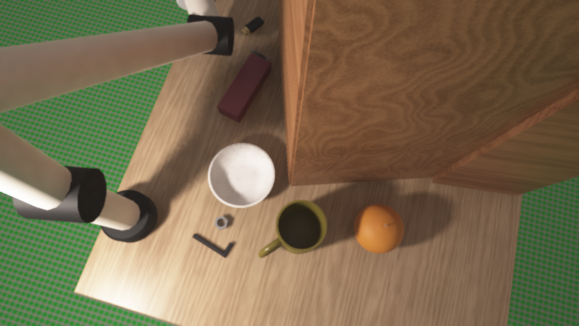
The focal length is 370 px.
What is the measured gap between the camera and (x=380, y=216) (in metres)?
0.532

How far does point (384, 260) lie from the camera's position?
1.900ft

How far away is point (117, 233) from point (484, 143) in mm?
514

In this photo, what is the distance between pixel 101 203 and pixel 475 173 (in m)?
0.491

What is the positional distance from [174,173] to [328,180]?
0.250 meters

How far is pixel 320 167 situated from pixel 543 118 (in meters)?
0.255

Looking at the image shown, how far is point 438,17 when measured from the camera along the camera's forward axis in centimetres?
20.8

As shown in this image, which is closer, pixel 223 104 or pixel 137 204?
pixel 137 204

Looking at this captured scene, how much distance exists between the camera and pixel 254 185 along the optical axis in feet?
1.978

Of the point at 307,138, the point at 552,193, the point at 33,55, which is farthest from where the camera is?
the point at 552,193

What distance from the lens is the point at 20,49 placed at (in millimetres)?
284

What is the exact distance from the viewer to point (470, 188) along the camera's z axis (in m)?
0.611

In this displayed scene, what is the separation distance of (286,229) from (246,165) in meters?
0.123

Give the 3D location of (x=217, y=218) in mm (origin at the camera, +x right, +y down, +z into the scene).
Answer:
(-112, 87, 580)

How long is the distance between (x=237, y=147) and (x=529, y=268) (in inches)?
46.61

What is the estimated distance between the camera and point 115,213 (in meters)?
0.477

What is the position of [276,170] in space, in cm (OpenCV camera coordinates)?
(-2.1, 1.2, 61.5)

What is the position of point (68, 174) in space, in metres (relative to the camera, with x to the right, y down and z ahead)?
(-0.220, 0.011, 0.371)

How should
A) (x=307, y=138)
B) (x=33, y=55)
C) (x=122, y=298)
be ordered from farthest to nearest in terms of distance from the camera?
(x=122, y=298) > (x=307, y=138) > (x=33, y=55)

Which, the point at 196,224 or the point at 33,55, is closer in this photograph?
the point at 33,55

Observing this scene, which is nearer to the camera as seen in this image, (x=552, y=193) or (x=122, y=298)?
(x=122, y=298)

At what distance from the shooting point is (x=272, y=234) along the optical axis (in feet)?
1.923

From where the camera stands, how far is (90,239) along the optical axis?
1.259 metres
